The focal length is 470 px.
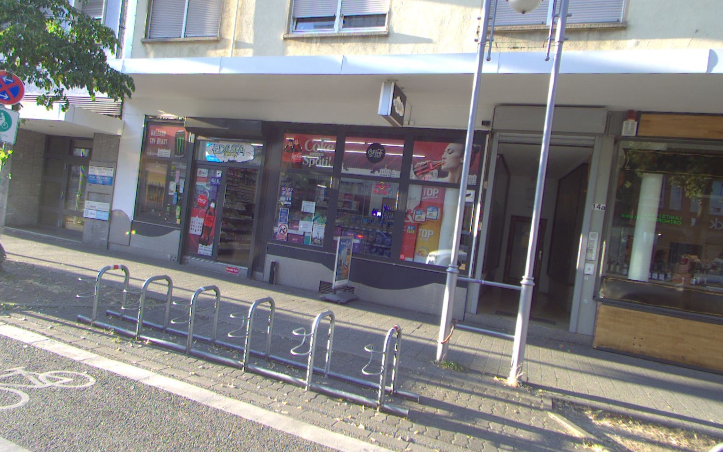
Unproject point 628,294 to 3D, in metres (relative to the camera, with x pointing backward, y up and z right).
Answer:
(-7.50, -1.02, 4.11)

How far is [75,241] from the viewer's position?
38.4ft

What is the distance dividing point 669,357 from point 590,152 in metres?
3.65

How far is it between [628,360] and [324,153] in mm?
6159

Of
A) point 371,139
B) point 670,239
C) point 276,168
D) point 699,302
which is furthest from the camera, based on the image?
point 670,239

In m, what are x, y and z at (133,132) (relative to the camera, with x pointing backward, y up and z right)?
(-11.16, 2.18, -5.56)

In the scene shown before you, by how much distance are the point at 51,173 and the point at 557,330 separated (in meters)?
14.2

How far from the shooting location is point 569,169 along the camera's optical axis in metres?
11.1

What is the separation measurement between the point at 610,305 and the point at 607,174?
1.99 meters

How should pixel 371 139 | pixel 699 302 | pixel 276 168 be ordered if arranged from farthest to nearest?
1. pixel 276 168
2. pixel 371 139
3. pixel 699 302

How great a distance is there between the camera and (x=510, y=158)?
10525 millimetres

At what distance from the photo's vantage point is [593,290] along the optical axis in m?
7.77

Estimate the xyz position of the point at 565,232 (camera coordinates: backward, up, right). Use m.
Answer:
(-11.33, -0.15, 4.76)

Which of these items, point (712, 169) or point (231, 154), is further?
point (231, 154)

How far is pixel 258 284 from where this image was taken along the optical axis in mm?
9387

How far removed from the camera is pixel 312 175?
31.1 feet

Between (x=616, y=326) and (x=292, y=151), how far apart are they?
21.2ft

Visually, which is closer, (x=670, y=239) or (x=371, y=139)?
(x=371, y=139)

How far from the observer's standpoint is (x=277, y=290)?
8992 millimetres

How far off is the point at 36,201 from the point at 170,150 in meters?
5.84

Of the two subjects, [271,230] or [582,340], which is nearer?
[582,340]

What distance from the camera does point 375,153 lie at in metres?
9.00

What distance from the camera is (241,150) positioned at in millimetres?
10077
